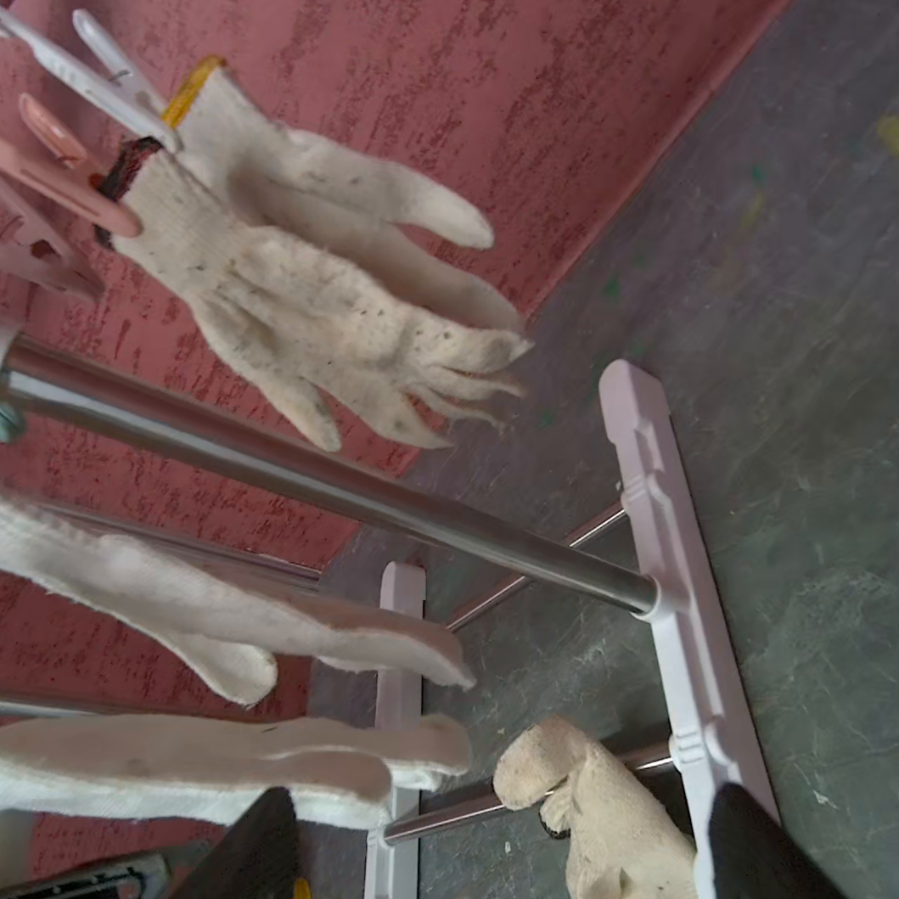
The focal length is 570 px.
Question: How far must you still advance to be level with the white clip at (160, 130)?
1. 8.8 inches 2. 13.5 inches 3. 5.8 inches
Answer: 1.

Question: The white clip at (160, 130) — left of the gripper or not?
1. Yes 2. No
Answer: 1.

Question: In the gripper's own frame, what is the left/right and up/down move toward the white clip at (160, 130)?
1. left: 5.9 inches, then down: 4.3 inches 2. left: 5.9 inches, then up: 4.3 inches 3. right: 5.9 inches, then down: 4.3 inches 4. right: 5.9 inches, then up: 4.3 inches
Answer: 2.

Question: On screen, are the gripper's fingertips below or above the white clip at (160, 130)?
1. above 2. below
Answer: 2.

